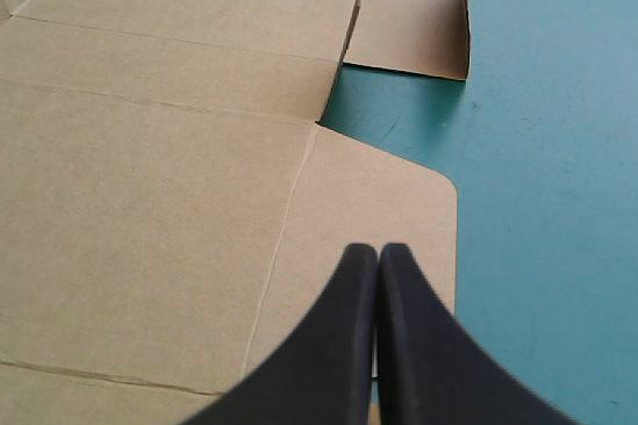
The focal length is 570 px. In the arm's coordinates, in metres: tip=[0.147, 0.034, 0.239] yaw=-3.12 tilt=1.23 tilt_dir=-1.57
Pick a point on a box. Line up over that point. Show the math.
Box: pixel (151, 172)
Where the gripper would land: below the picture
Gap right in the picture ≈ -0.130 m
Gap up in the picture ≈ 0.185 m
Picture right, in the arm's axes = (cos(yaw), sin(yaw)) = (cos(-3.12), sin(-3.12)) = (-1.000, -0.022)
Picture up, in the arm's axes = (-sin(yaw), cos(yaw)) = (0.022, -1.000)
Move = gap right * picture right + gap up * picture up = -0.130 * (-1.000, -0.022) + 0.185 * (0.022, -1.000) = (0.134, -0.182) m
New position = tip + move = (0.147, 0.034) + (0.134, -0.182) = (0.281, -0.148) m
Distance to move = sqrt(0.134^2 + (-0.182)^2) = 0.226 m
Lined up before the move (within 0.02 m)? 0.226 >= 0.02, so no
